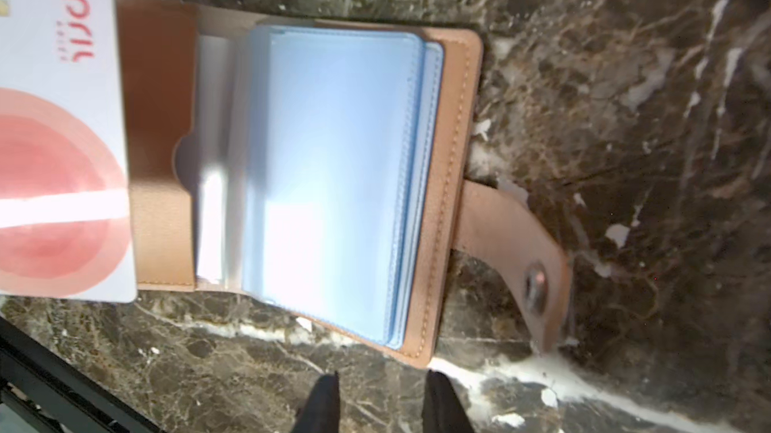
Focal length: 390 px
1. Is the white card at <8, 102> less than 20 centimetres from where the fingers end?
Yep
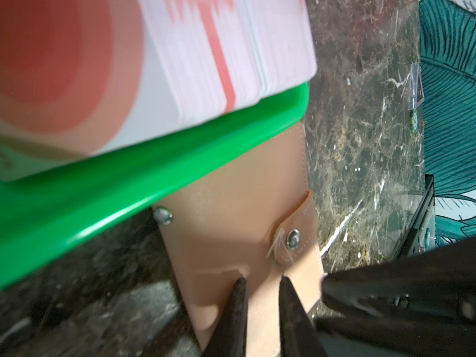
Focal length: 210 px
2. Is the snap strap at <293, 239> less than 1.6 centimetres from where the fingers end?
Nope
